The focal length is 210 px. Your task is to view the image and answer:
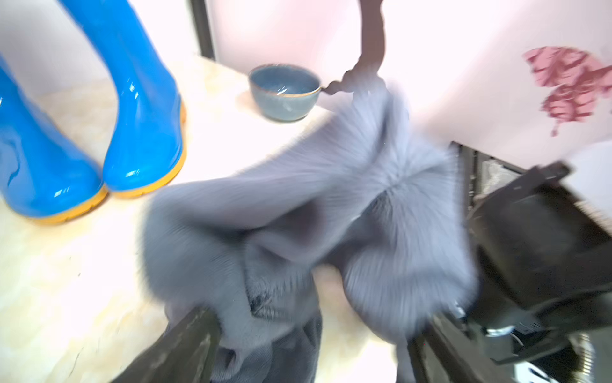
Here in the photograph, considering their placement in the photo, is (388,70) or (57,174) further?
(388,70)

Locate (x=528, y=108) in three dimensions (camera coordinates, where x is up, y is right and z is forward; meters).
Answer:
(0.121, 0.372, 0.360)

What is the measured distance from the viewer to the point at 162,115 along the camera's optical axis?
0.309 metres

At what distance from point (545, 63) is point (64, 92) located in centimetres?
85.3

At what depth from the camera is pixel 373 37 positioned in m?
0.432

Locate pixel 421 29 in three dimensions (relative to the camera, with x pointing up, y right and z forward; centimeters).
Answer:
(26.2, 20.4, 38.4)

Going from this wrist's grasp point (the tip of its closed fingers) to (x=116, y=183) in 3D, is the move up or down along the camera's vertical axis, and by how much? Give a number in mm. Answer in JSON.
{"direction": "up", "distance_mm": 53}

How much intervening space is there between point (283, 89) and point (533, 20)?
41.9 centimetres

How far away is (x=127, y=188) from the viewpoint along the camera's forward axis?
261mm

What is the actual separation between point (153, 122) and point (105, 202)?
112 mm

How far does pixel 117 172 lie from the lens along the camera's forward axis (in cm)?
25.7

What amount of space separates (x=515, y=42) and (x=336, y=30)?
0.310 metres

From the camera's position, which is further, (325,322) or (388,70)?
(388,70)

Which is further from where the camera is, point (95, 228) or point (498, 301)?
point (95, 228)

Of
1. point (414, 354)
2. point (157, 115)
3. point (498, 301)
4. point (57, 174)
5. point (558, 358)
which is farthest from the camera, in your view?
point (157, 115)

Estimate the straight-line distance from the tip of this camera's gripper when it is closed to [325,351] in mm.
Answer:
134

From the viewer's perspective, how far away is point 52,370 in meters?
0.167

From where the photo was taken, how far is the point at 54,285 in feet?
0.670

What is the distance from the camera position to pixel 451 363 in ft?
0.203

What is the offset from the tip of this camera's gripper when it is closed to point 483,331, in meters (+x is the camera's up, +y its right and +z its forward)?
(-0.083, 0.171, 0.113)

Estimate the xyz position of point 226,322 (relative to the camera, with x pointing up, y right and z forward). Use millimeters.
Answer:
(-54, -35, 91)

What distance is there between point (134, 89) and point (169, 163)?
3.77 inches

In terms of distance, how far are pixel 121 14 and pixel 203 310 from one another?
14.63 inches

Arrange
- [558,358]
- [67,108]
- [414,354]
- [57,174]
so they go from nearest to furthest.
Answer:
[414,354]
[558,358]
[57,174]
[67,108]

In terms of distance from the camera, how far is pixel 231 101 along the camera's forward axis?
472 millimetres

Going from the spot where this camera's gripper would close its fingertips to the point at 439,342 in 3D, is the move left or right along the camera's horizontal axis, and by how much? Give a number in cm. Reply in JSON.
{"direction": "right", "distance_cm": 4.2}

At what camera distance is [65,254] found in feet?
0.734
